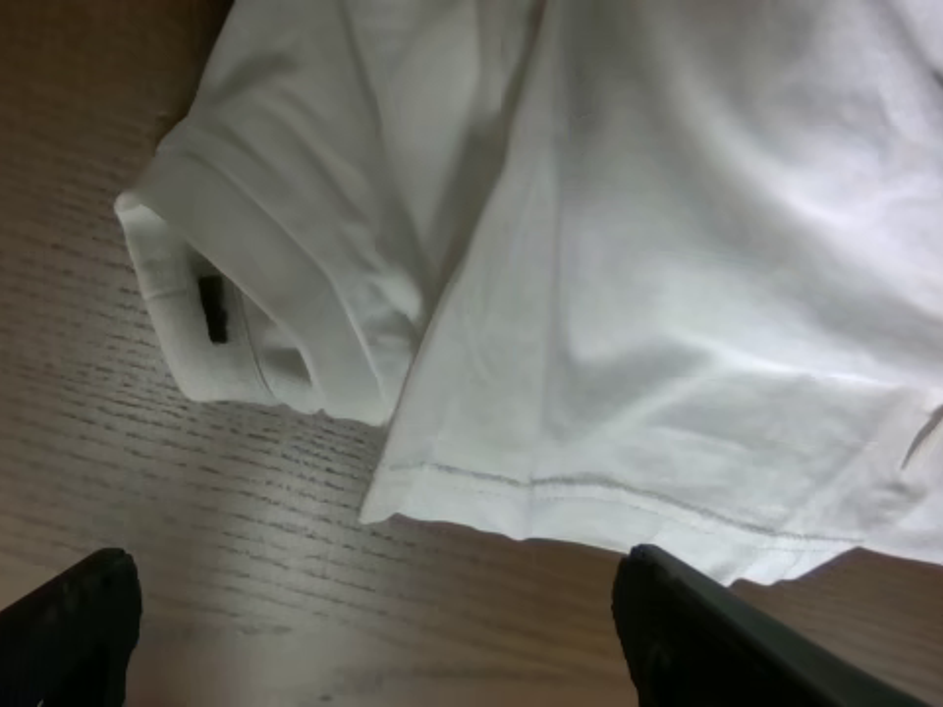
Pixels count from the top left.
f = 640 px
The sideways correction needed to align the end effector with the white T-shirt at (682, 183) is 7.6 centimeters right.
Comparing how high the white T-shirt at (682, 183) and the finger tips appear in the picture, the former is higher.
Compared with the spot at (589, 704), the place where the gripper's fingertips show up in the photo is higher.
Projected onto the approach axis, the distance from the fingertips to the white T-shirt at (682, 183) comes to 9.1 centimeters.
